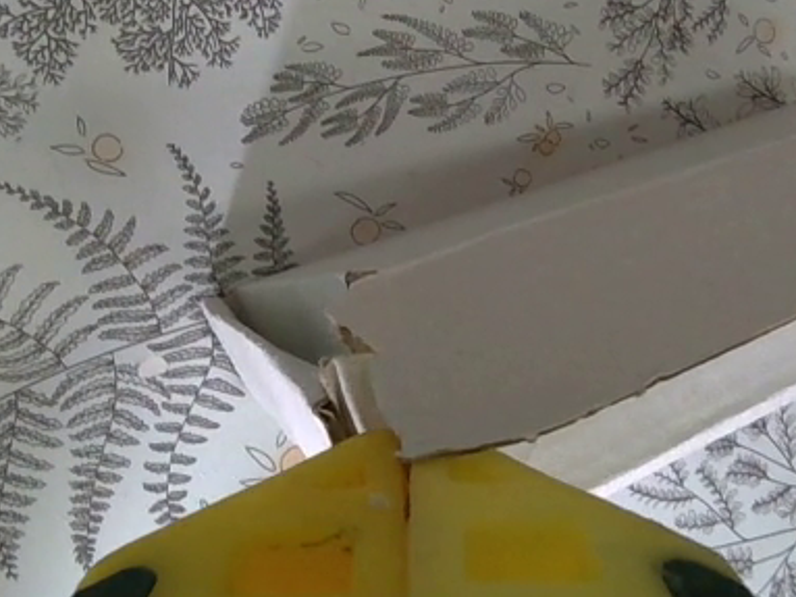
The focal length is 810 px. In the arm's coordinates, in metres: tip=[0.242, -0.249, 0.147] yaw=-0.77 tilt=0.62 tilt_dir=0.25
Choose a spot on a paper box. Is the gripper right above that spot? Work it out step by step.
Paper box: pixel (597, 323)
Spot straight below the gripper: (244, 348)
Gap right in the picture ≈ 0.032 m
Gap up in the picture ≈ 0.014 m
Picture right, in the arm's axes = (cos(yaw), sin(yaw)) = (cos(-0.77), sin(-0.77)) = (0.718, -0.696)
Picture up, in the arm's axes = (-sin(yaw), cos(yaw)) = (0.696, 0.718)
Move = gap right * picture right + gap up * picture up = 0.032 * (0.718, -0.696) + 0.014 * (0.696, 0.718) = (0.033, -0.012) m
Target = tip + move = (0.242, -0.249) + (0.033, -0.012) = (0.275, -0.261) m
Length of the move = sqrt(0.033^2 + (-0.012)^2) = 0.035 m
Lined up (within 0.02 m)? 0.035 >= 0.02, so no
